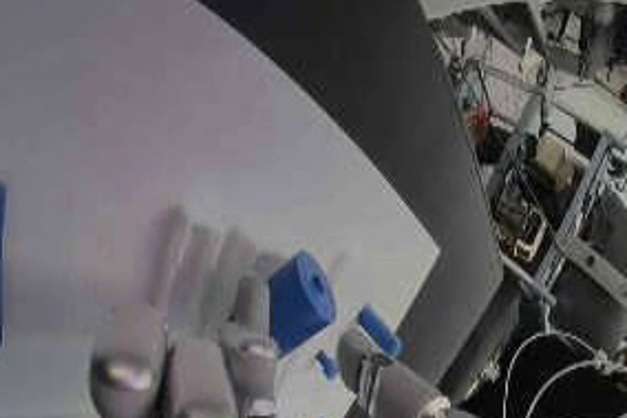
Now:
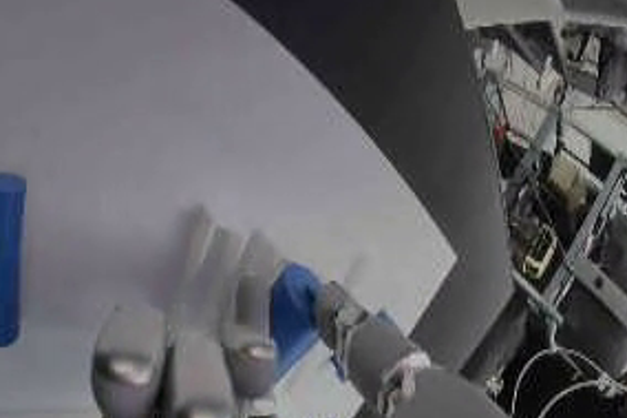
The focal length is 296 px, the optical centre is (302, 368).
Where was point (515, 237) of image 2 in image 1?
[504, 223]
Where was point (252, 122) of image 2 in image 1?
[226, 121]
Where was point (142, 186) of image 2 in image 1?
[120, 190]
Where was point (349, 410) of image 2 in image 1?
[342, 407]
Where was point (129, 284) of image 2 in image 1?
[111, 287]
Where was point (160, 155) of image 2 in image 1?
[136, 158]
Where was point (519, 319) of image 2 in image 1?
[512, 304]
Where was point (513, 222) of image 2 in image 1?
[501, 208]
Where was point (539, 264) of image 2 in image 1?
[530, 247]
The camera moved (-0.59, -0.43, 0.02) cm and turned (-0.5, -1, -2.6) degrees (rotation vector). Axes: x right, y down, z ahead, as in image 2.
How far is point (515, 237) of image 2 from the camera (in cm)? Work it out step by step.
Same point in image 1: (504, 223)
Lens distortion: too large to triangulate
Depth by eye: about 107.4 cm
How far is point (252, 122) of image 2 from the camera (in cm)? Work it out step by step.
Same point in image 1: (226, 121)
Lens distortion: too large to triangulate
Depth by eye: about 10.7 cm
